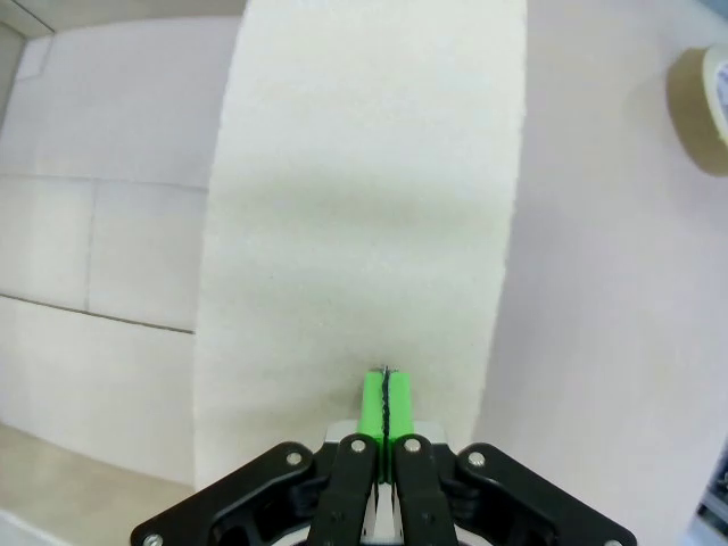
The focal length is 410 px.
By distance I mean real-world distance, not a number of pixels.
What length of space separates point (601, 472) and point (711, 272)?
7.84 inches

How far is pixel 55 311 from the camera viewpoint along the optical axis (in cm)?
24.5

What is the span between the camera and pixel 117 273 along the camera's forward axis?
0.246 meters

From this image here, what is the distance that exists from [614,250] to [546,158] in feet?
0.279

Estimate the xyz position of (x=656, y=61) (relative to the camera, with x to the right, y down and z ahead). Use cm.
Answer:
(24.6, -18.7, 24.8)

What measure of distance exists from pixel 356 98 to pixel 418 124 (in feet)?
0.073

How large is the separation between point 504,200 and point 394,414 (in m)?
0.079

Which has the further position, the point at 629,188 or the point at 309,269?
the point at 629,188

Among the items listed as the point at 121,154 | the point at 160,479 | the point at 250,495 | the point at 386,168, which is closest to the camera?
the point at 250,495

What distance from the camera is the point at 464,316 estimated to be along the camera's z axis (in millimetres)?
138

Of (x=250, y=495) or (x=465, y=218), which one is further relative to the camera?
(x=465, y=218)

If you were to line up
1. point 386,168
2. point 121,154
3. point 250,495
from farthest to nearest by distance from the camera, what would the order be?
point 121,154
point 386,168
point 250,495

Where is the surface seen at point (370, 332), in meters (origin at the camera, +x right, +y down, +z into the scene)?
(0.002, 0.016, 0.137)

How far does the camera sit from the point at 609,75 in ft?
0.815

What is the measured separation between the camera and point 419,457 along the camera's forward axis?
94 millimetres

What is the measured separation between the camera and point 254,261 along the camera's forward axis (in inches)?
5.27

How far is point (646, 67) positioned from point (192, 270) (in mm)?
381

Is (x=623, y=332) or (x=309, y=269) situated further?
(x=623, y=332)

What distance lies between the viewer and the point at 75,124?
0.233m

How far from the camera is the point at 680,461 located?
0.288 meters

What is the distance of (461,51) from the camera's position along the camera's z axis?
0.414 feet

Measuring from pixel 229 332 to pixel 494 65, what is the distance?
0.132m

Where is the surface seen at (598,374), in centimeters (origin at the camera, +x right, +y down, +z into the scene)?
(17.6, 6.9, 27.2)
